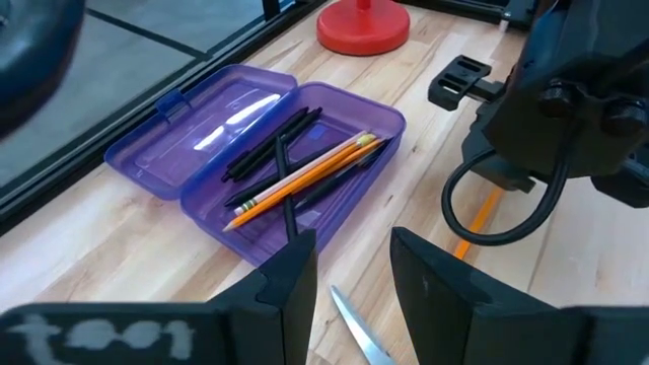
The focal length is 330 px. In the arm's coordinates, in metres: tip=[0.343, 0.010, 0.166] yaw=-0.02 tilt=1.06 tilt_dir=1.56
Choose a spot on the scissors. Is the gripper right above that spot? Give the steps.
Scissors: pixel (372, 346)
Going straight down, the gripper lands at: (342, 364)
Error right in the picture ≈ 0.023 m
Error up in the picture ≈ 0.012 m
Picture right, in the arm's axes = (cos(yaw), sin(yaw)) = (cos(-0.02), sin(-0.02)) = (1.000, -0.020)
Picture up, in the arm's axes = (-sin(yaw), cos(yaw)) = (0.020, 1.000)
Move = error right × picture right + error up × picture up = 0.023 × (1.000, -0.020) + 0.012 × (0.020, 1.000) = (0.023, 0.012) m
Target = tip + move = (0.343, 0.010) + (0.023, 0.012) = (0.366, 0.022) m
Length of the move = √(0.023² + 0.012²) = 0.026 m
Lined up (within 0.02 m)? 0.026 ≥ 0.02, so no
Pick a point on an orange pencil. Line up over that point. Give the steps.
Orange pencil: pixel (300, 183)
Going straight down, the gripper lands at: (342, 364)
Error right in the picture ≈ -0.038 m
Error up in the picture ≈ 0.155 m
Picture right, in the arm's axes = (cos(yaw), sin(yaw)) = (cos(-0.02), sin(-0.02)) = (1.000, -0.020)
Picture up, in the arm's axes = (-sin(yaw), cos(yaw)) = (0.020, 1.000)
Move = error right × picture right + error up × picture up = -0.038 × (1.000, -0.020) + 0.155 × (0.020, 1.000) = (-0.035, 0.156) m
Target = tip + move = (0.343, 0.010) + (-0.035, 0.156) = (0.308, 0.166) m
Length of the move = √((-0.035)² + 0.156²) = 0.160 m
Lined up already (within 0.02 m)? 0.160 ≥ 0.02, so no
